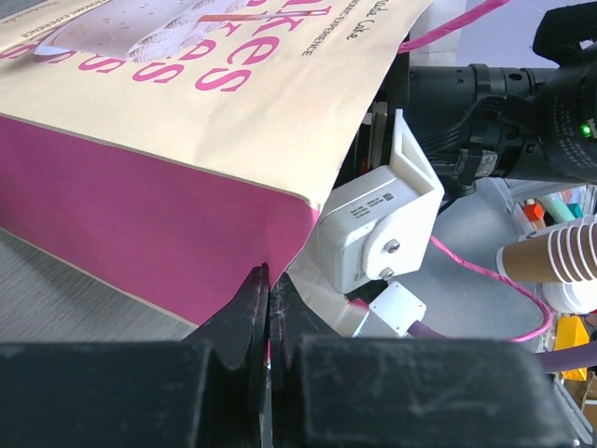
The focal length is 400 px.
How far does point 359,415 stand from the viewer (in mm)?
31

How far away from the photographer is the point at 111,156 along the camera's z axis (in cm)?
14.0

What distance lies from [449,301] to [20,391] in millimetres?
648

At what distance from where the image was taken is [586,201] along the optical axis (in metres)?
1.013

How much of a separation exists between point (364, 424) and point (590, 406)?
220.0cm

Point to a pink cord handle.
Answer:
[477,268]

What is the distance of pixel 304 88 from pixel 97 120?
78 millimetres

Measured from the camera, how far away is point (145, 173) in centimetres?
13.7

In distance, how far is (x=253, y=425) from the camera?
0.066m

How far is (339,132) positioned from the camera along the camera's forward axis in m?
0.128

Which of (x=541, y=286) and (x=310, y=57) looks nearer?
(x=310, y=57)

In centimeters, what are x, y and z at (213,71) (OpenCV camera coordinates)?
(-3.5, -6.3, 16.5)

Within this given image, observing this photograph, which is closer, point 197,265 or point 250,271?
point 250,271

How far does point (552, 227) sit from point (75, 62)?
763 mm

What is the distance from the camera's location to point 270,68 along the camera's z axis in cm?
16.2

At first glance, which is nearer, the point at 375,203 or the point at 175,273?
the point at 375,203

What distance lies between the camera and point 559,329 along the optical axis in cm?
79.7

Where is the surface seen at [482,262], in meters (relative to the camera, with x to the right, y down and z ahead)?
(0.310, 0.065, 0.697)
